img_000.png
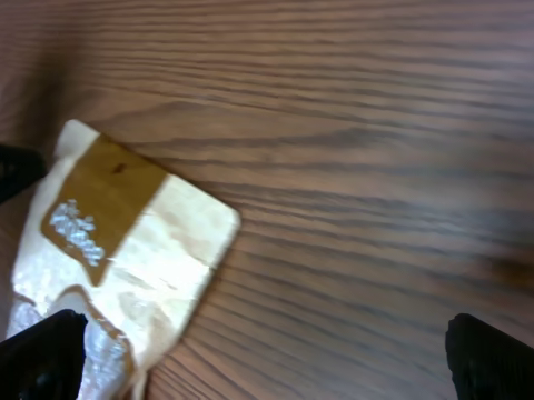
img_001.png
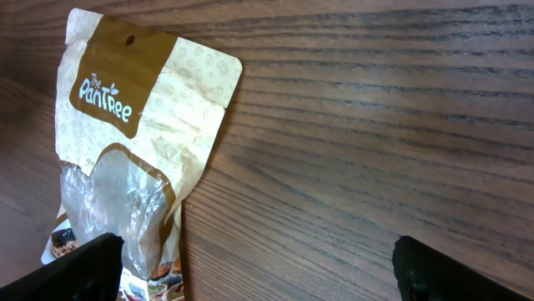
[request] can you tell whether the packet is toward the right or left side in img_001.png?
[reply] Left
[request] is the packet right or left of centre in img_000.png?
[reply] Left
